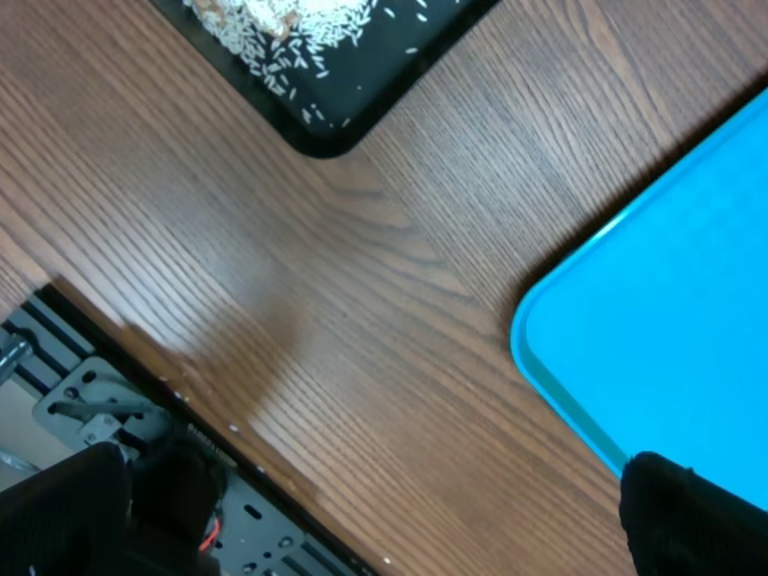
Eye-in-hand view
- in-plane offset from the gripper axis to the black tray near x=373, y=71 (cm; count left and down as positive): 0.3, -5.4
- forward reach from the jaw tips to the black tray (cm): 25.6
